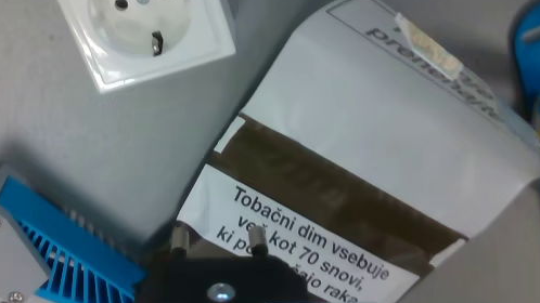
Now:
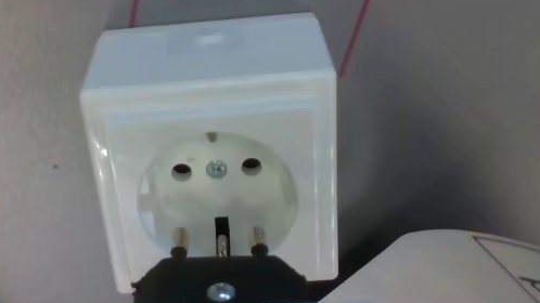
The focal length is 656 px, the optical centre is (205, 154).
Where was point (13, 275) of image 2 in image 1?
[42, 127]
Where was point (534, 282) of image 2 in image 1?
[374, 32]
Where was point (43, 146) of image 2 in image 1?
[39, 24]
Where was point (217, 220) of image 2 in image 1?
[153, 34]
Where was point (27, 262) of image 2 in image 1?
[49, 115]
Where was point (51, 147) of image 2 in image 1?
[44, 23]
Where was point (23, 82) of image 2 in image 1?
out of view
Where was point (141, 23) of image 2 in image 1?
out of view
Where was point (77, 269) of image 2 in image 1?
[84, 114]
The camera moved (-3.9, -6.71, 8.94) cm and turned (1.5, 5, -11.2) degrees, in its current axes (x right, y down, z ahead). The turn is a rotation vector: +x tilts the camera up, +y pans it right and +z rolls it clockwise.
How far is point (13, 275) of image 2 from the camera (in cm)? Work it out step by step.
Same point in image 1: (42, 127)
Lens distortion: small
Without the rotation = (42, 127) rotated by (-1.5, -5, 11.2) degrees = (-13, 106)
Shift in y = 106 − 275 = -169 px
Pixels from centre = 106 − 154 = -48 px
Depth = (focal length × move down − pixels from centre × move ahead) ÷ shift = (656 × (-6.71) − (-48) × 8.94) ÷ (-169) = (-4401.76 − (-429.12)) ÷ (-169) = -3972.64 ÷ (-169) = 23.5 cm
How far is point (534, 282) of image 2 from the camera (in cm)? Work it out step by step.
Same point in image 1: (374, 32)
Lens distortion: small
Without the rotation = (374, 32) rotated by (-1.5, -5, 11.2) degrees = (332, 81)
Shift in x = 332 − 534 = -202 px
Pixels from centre = 332 − 205 = 127 px
Depth = (focal length × move right − pixels from centre × move ahead) ÷ shift = (656 × (-3.9) − 127 × 8.94) ÷ (-202) = (-2558.4 − 1135.38) ÷ (-202) = -3693.78 ÷ (-202) = 18.3 cm
